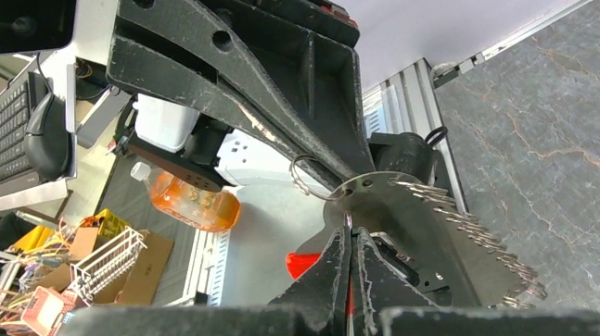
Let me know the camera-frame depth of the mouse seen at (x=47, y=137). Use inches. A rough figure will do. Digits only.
17
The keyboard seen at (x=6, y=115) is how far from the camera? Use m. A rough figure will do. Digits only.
0.56
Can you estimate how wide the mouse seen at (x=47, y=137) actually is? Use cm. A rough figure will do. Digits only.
5
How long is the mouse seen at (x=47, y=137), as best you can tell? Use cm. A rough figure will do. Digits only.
9
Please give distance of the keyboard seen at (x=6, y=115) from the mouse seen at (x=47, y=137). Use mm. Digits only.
193
